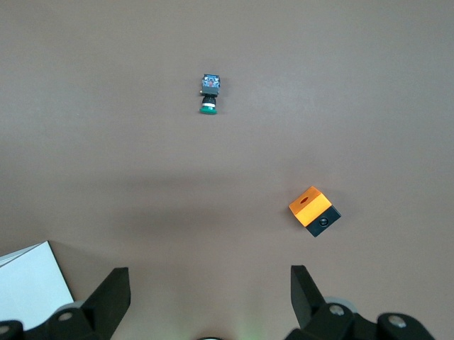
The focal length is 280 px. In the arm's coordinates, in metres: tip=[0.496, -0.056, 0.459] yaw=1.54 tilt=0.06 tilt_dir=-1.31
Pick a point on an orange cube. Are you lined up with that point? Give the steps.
Orange cube: at (314, 212)
Spot straight below the gripper: (234, 169)
Offset right in the image ≈ 0.164 m
Offset up in the image ≈ -0.078 m
Image right, in the arm's axes = (cos(yaw), sin(yaw)) = (cos(1.54), sin(1.54)) = (0.031, 1.000)
Image up, in the arm's axes = (-sin(yaw), cos(yaw)) = (-1.000, 0.031)
Move = offset right × image right + offset up × image up = 0.164 × (0.031, 1.000) + (-0.078) × (-1.000, 0.031) = (0.083, 0.162) m
Target = tip + move = (0.496, -0.056) + (0.083, 0.162) = (0.579, 0.106) m
Distance to move = √(0.083² + 0.162²) = 0.182 m
Lined up (within 0.02 m)? 0.182 ≥ 0.02, so no
